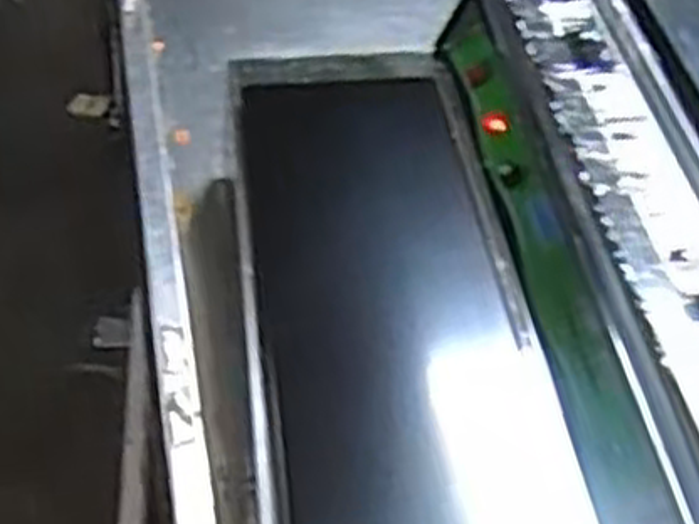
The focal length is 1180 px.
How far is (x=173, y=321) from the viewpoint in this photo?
2.272ft

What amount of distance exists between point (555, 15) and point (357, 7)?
399 mm

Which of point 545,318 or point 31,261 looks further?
point 31,261

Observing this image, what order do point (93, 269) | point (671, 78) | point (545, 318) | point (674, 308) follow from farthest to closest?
point (93, 269), point (671, 78), point (545, 318), point (674, 308)

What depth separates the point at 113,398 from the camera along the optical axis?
1623 mm

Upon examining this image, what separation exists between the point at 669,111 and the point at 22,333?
1.26m

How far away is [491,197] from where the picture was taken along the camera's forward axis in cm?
71.2

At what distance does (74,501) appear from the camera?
1.51 metres

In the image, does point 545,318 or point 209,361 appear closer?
point 545,318

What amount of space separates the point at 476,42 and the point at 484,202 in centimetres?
14.1

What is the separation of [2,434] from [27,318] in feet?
0.72

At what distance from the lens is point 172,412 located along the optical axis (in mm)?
648

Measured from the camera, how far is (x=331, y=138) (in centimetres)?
72.4

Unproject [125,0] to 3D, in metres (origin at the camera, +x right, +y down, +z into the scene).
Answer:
(-0.179, -0.208, 0.920)

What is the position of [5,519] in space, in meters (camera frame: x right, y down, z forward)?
(-0.434, 0.324, 1.503)

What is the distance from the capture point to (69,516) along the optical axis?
149.2cm

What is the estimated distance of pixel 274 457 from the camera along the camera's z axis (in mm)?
554

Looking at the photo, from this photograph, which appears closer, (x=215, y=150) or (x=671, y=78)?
(x=671, y=78)

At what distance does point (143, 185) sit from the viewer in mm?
784

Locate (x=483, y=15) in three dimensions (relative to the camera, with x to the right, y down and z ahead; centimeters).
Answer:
(8.9, -16.3, 77.9)

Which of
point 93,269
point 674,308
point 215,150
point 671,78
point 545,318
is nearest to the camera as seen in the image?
point 674,308

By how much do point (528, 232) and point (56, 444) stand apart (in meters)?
1.07

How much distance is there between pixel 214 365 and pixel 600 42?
12.21 inches
